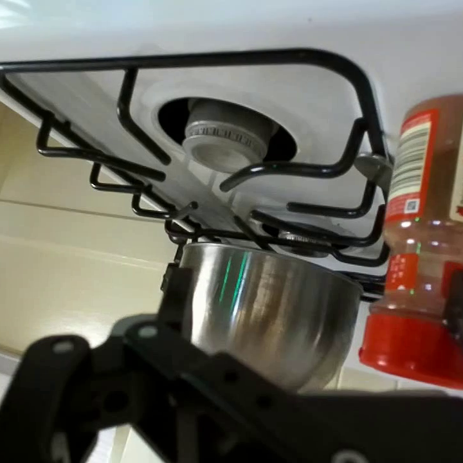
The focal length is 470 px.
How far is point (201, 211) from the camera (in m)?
0.504
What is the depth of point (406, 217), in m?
0.189
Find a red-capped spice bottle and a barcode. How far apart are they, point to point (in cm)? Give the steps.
Red-capped spice bottle: pixel (452, 168), depth ~ 18.4 cm
Barcode: pixel (406, 181), depth ~ 19.6 cm
Difference across the image ~ 1.4 cm
Depth difference = 19.6 - 18.4 = 1.2 cm
Straight-line distance = sqrt(difference across the image**2 + depth difference**2) = sqrt(1.4**2 + 1.2**2) = 1.8 cm
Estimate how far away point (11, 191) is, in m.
1.390
